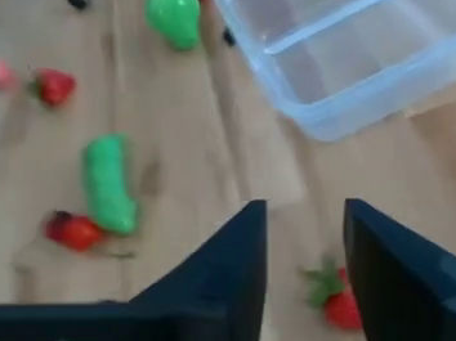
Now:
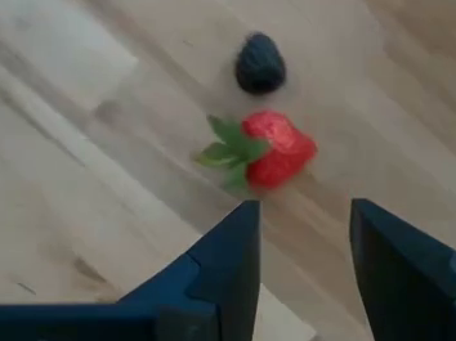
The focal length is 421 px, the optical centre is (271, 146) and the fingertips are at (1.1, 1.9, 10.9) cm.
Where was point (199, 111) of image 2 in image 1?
[318, 244]
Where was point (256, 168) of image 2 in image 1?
[333, 302]
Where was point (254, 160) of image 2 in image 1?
[333, 293]
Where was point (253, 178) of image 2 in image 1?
[328, 308]
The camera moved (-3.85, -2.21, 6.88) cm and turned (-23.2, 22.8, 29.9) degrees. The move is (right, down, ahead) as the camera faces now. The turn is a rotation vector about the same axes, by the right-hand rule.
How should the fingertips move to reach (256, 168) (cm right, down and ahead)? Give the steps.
In image 1: (333, 302)
Lens distortion: small
Without the rotation = (333, 302) rotated by (23.2, -22.8, -29.9) degrees = (193, 124)
Disparity in x = 193 − 256 = -63 px
Pixels from centre = 193 − 271 = -78 px
Depth = (focal length × move right − pixels from centre × move ahead) / disparity = (421 × (-3.85) − (-78) × 6.88) / (-63) = (-1620.85 − (-536.64)) / (-63) = -1084.21 / (-63) = 17.2 cm
Right of the camera = (x − centre x) × depth / focal length = (256 − 271) × 17.2 / 421 = -0.6 cm
Down from the camera = (y − centre y) × depth / focal length = (168 − 146) × 17.2 / 421 = 0.9 cm
From the fingertips = (right, down, depth) − fingertips = (-0.6, 0.9, 17.2) − (1.1, 1.9, 10.9) = (-1.7, -1.0, 6.3) cm
Would the fingertips close on that exact spot? no
